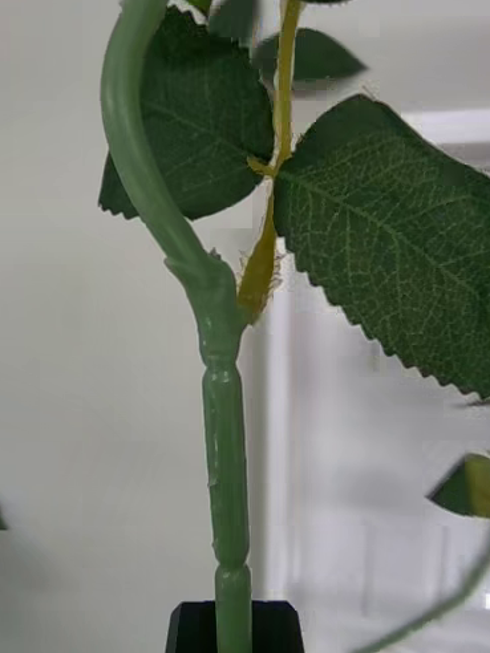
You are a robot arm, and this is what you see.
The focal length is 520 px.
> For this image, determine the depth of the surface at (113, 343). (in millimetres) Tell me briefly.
Estimated at 397 mm.
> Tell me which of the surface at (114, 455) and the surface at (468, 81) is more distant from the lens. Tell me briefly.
The more distant is the surface at (114, 455).
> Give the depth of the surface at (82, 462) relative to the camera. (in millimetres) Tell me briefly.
It's 407 mm away.
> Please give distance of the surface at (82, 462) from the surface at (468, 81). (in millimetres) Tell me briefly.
My estimate is 383 mm.
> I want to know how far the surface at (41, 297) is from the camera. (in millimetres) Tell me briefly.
Around 406 mm.
